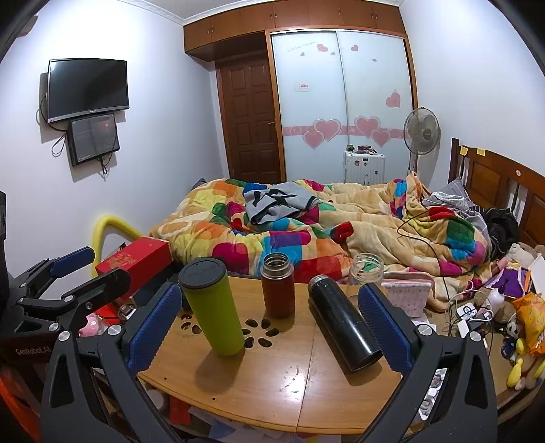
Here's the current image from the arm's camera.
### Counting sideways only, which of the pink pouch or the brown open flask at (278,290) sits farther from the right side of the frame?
The brown open flask

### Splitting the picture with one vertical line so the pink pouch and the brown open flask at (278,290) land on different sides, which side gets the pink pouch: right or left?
Right

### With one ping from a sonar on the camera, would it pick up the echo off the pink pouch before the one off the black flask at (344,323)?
No

